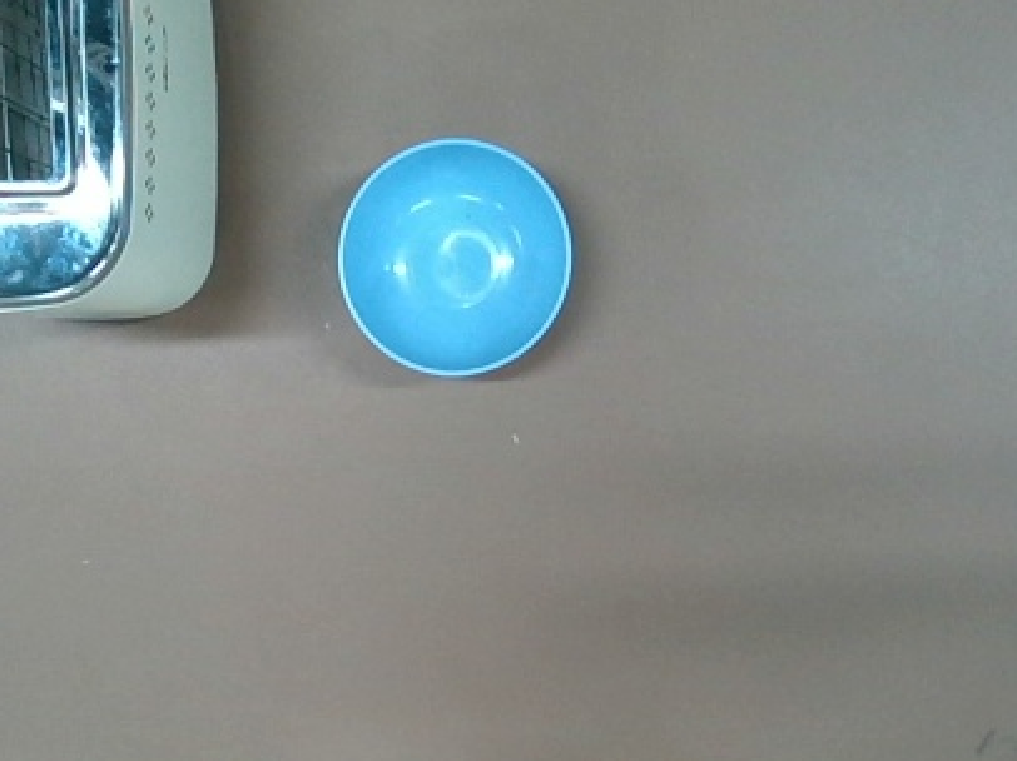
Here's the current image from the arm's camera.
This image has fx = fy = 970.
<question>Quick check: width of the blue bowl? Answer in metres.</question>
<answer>0.137 m</answer>
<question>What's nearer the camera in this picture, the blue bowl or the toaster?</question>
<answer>The toaster</answer>
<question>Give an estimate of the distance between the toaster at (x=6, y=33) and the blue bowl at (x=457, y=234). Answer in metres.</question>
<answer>0.263 m</answer>
